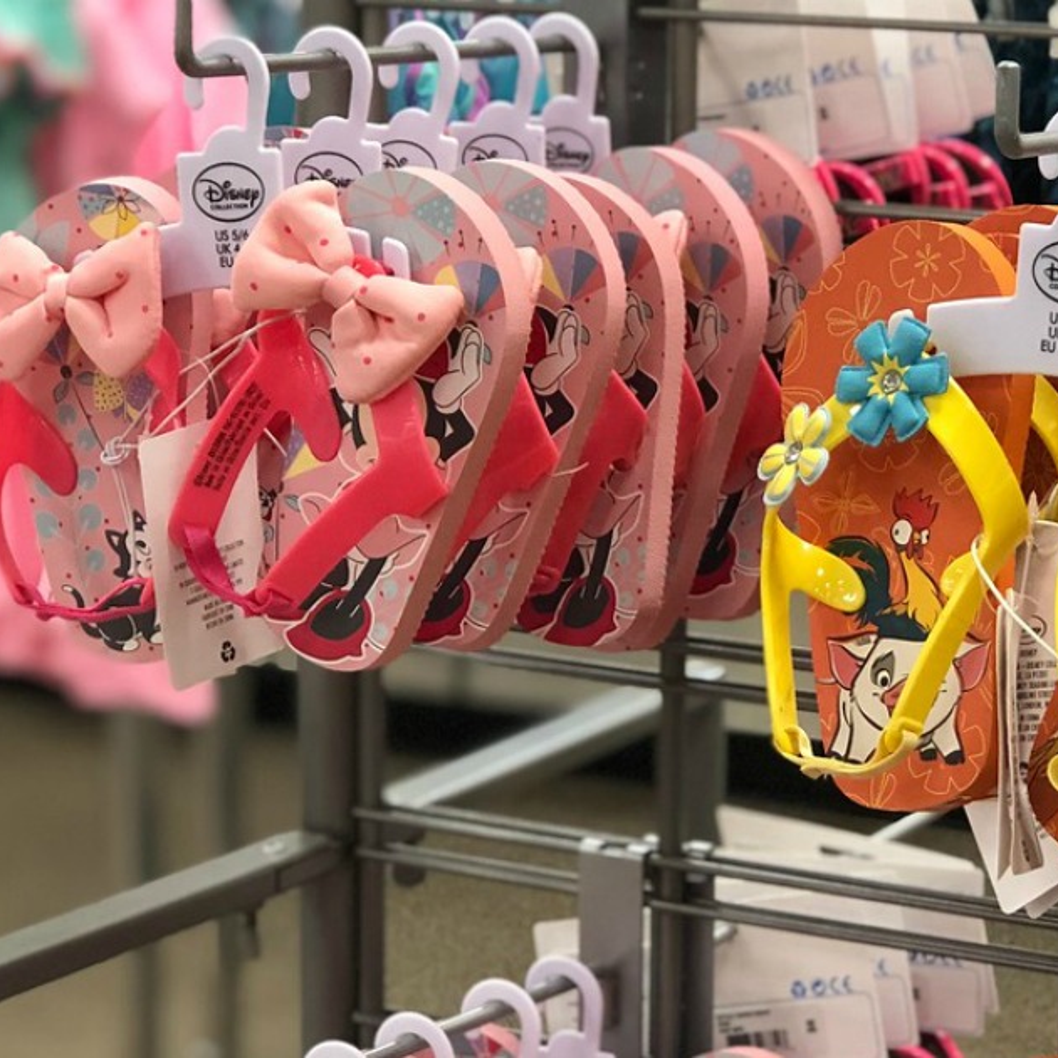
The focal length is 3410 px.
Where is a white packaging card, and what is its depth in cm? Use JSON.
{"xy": [1021, 717], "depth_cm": 88.7}
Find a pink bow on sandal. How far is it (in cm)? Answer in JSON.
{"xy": [341, 282], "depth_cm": 91.5}
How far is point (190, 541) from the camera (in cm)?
95.2
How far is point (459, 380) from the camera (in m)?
0.913
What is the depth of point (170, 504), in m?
0.950
